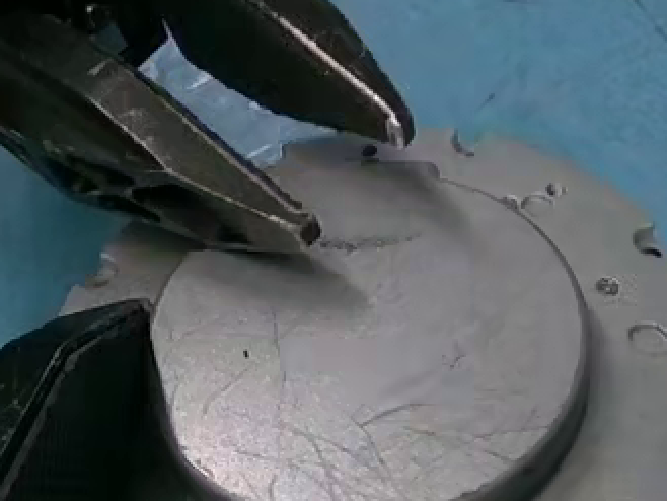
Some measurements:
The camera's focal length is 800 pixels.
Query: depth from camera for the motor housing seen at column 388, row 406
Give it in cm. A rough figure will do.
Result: 8 cm.
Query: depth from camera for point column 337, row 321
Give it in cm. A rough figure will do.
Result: 9 cm.
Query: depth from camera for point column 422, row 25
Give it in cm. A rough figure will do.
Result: 21 cm.
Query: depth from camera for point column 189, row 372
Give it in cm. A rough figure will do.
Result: 9 cm.
